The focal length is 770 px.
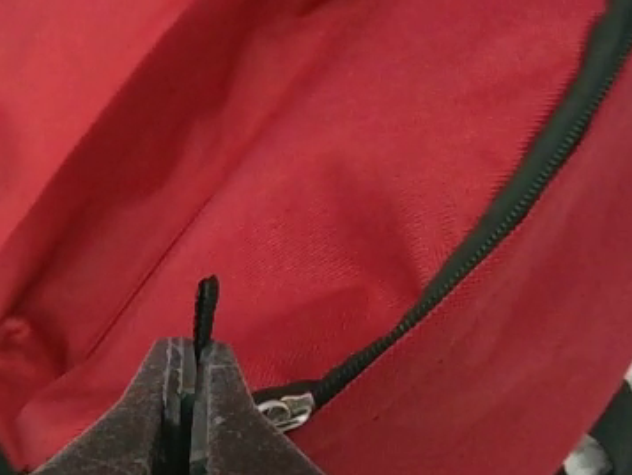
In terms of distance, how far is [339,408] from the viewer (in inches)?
7.20

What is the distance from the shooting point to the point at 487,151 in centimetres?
19.4

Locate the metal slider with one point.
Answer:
(282, 406)

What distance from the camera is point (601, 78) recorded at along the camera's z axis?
0.190 meters

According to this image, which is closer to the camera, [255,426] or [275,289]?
[255,426]

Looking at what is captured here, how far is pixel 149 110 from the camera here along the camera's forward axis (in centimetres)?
31.4

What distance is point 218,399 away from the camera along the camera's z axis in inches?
4.15

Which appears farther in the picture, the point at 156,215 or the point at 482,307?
the point at 156,215

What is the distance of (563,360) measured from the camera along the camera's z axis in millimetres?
230

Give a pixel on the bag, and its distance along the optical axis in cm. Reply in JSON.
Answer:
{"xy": [216, 128], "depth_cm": 32.4}

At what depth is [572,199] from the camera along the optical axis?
0.200 meters

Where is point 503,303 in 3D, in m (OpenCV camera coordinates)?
(0.047, 0.017, 0.201)

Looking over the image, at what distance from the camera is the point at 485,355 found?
207mm

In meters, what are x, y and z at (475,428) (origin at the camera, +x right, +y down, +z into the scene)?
(0.044, 0.054, 0.220)

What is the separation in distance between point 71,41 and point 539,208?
0.779ft

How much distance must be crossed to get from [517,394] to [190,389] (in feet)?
0.450

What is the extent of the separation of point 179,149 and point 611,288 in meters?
0.177

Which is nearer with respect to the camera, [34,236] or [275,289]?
[275,289]

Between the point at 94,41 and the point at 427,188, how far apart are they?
205mm
